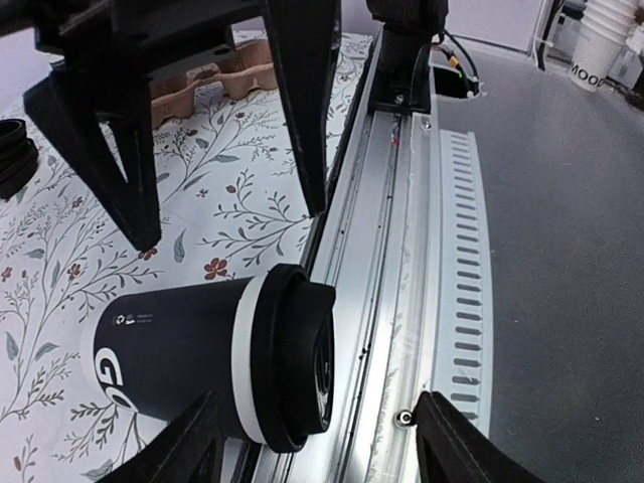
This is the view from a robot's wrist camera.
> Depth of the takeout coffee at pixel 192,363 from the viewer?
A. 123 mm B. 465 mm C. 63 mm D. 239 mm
A. 123 mm
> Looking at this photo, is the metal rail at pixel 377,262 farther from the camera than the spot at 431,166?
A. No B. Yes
A. No
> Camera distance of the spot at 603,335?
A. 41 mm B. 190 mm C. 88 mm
B. 190 mm
